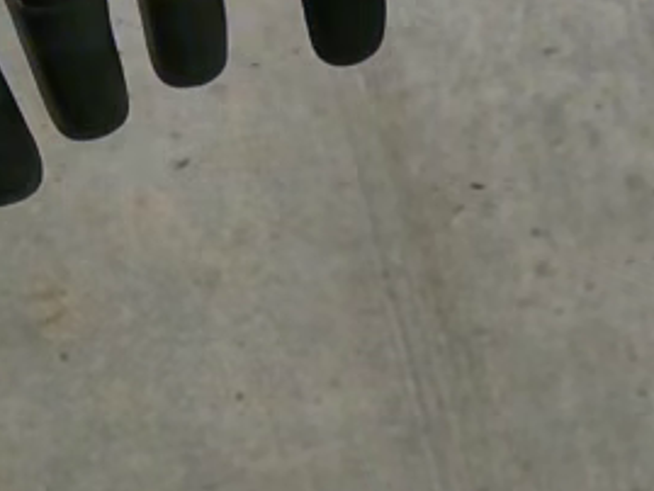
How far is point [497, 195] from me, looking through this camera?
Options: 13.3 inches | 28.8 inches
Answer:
28.8 inches
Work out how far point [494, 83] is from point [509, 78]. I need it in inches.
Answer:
0.5 inches
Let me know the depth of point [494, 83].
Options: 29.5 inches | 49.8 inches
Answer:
29.5 inches
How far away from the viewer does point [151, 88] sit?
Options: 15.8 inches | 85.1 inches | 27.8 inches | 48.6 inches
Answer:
27.8 inches
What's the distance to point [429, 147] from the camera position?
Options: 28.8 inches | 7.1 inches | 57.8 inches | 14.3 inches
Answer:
28.8 inches
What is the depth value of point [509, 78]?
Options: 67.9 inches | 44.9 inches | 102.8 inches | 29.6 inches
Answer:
29.6 inches
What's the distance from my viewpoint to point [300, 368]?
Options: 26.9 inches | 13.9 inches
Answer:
26.9 inches
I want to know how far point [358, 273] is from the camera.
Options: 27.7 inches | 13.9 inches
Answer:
27.7 inches
